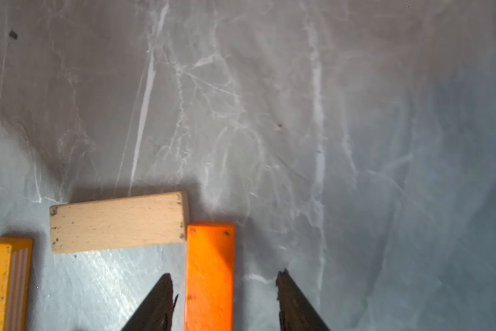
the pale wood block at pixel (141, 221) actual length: 9.1 cm
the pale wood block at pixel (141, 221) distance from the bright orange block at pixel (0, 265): 9.9 cm
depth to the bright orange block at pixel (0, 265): 13.6 cm
